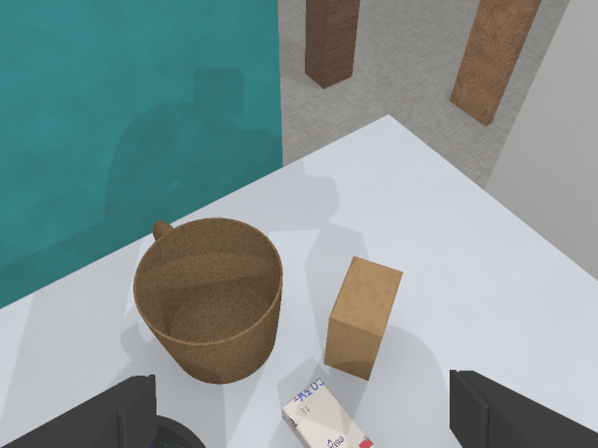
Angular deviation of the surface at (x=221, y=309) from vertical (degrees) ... 90
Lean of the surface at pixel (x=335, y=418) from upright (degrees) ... 90
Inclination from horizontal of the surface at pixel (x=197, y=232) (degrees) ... 87
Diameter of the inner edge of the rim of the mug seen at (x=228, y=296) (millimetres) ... 79
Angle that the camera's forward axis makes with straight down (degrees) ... 38
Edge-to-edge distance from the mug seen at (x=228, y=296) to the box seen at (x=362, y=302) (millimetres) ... 29
